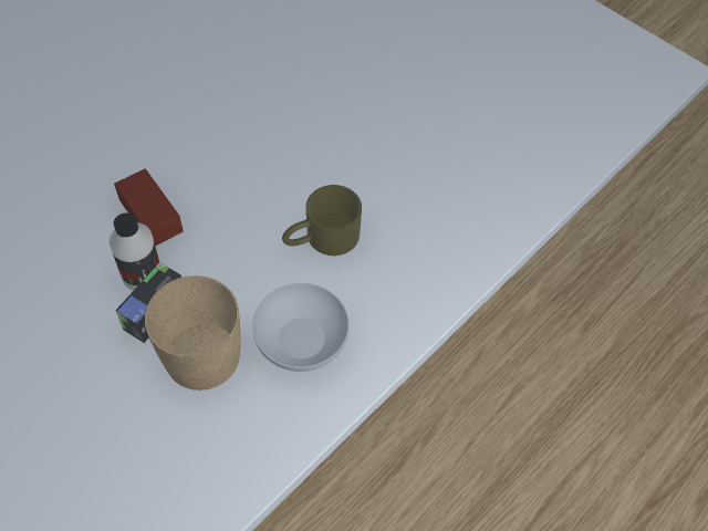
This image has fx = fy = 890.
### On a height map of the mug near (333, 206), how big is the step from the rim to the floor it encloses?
~2.5 inches.

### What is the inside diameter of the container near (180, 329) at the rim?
~4.4 inches.

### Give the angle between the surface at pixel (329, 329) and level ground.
~27°.

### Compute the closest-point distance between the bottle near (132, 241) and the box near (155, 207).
~0.7 inches.

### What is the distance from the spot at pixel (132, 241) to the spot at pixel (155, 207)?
~4.8 inches.

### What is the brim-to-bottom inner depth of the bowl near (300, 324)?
~1.5 inches.

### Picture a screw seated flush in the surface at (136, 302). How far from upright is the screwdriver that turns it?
~0°.

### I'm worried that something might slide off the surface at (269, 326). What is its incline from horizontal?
~34°.

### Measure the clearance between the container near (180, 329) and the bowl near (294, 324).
~0.7 inches.

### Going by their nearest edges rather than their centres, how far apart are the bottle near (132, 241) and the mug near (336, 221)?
~6.8 inches.

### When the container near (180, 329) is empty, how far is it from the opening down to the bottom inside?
~4.3 inches.

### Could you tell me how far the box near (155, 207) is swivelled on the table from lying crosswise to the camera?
~55°.

